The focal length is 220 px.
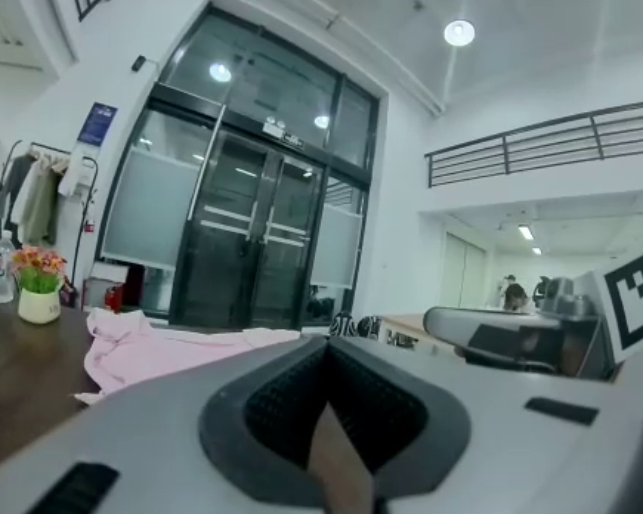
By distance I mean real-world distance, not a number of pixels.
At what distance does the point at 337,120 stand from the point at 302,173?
48.22 inches

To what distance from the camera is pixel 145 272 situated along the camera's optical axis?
2.178m

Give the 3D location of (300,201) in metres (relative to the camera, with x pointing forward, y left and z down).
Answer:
(3.072, 0.294, -0.779)

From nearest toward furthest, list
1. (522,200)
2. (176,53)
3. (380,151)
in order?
(176,53), (522,200), (380,151)

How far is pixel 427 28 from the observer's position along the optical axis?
2399mm

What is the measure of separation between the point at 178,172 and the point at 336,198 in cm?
229.1

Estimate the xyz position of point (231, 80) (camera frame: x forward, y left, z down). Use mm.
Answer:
(2389, 1268, -2404)

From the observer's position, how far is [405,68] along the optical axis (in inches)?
121.56

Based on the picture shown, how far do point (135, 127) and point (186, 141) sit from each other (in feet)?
2.097

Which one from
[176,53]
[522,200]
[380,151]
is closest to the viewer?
[176,53]

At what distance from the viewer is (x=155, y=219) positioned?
7.071ft

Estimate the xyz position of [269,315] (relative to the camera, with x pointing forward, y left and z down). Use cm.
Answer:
(297.2, 69.1, 79.5)

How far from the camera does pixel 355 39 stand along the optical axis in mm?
2668

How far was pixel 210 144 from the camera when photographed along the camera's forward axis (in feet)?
7.509

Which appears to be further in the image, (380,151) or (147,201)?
(380,151)

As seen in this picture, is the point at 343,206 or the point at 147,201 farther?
the point at 343,206

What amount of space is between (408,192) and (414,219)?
1.714ft

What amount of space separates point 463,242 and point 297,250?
15.850 feet

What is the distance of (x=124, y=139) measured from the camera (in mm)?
1715

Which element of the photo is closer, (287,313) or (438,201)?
(287,313)

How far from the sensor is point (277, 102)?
2783mm

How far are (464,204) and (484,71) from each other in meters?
2.765

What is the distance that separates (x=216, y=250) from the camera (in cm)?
252.8
